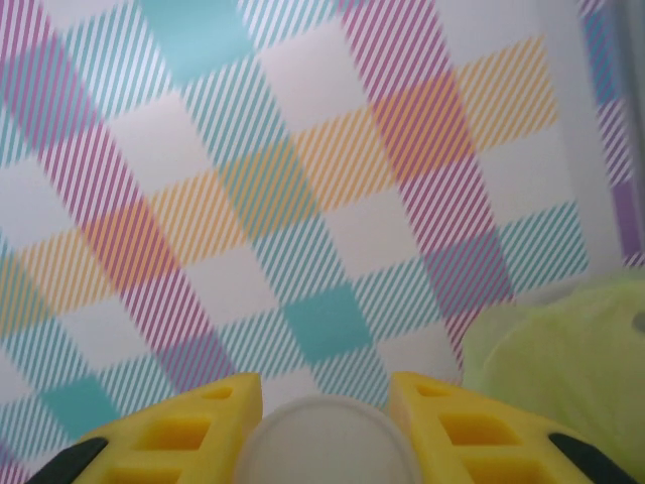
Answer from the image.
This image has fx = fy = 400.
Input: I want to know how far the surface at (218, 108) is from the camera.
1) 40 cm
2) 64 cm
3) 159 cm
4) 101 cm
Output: 1) 40 cm
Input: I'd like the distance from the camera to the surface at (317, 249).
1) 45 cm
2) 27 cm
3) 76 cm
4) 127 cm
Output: 1) 45 cm
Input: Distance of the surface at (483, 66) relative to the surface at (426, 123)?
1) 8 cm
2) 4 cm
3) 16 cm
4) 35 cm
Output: 1) 8 cm
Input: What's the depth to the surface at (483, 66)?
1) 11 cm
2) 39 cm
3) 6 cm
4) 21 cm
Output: 2) 39 cm
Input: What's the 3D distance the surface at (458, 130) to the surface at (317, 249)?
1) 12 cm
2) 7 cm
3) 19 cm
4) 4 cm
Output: 3) 19 cm
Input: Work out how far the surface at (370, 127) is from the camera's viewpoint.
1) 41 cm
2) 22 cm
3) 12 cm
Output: 1) 41 cm
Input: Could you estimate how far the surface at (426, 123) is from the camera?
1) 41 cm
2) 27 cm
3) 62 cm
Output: 1) 41 cm
